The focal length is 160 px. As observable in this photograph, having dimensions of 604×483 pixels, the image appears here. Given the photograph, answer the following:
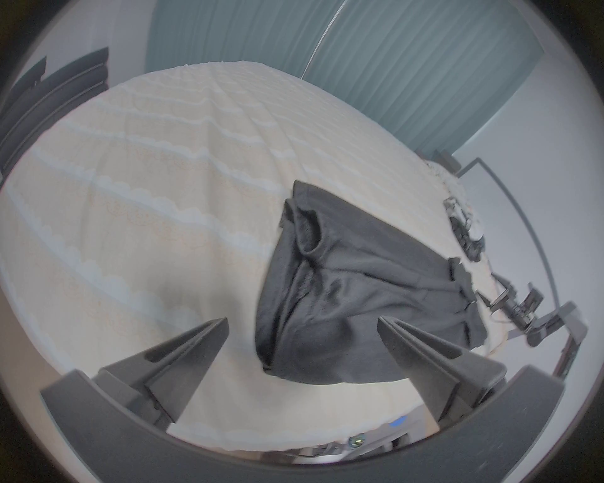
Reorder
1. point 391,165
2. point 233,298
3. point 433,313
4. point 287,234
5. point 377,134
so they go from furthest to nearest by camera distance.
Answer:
point 377,134
point 391,165
point 433,313
point 287,234
point 233,298

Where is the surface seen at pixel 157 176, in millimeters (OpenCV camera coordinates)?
(-138, -62, 117)

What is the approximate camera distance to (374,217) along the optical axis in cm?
23.0

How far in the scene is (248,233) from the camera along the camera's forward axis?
0.451ft

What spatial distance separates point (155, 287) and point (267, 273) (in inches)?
3.28

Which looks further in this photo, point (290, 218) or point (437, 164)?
point (437, 164)

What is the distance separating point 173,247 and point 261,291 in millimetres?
75

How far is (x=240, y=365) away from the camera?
0.288 ft

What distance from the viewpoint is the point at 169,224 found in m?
0.108

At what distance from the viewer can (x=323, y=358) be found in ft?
0.339

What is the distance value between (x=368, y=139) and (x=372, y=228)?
49.5 centimetres

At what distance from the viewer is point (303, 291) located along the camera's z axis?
0.125m

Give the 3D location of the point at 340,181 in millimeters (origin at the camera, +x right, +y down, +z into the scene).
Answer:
(63, -100, 256)

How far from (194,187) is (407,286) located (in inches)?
10.35

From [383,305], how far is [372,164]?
1.190ft

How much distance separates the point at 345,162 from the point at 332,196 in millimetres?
155

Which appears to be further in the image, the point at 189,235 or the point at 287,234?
the point at 287,234

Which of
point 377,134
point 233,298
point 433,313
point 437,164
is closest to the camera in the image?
point 233,298

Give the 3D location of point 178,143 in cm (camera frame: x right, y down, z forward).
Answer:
(-14.4, -11.5, 14.4)

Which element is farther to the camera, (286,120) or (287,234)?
(286,120)

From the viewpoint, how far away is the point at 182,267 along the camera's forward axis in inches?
3.95

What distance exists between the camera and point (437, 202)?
594 millimetres

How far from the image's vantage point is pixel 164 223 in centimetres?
10.6
